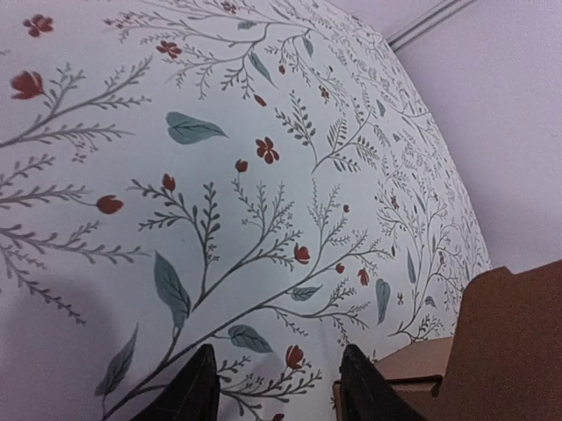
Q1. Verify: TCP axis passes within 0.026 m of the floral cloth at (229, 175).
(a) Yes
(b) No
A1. (b) No

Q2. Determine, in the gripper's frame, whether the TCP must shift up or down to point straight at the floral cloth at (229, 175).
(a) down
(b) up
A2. (b) up

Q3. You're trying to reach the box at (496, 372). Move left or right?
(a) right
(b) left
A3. (a) right

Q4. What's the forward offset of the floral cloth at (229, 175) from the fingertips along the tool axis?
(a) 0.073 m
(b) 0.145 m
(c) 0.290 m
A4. (a) 0.073 m

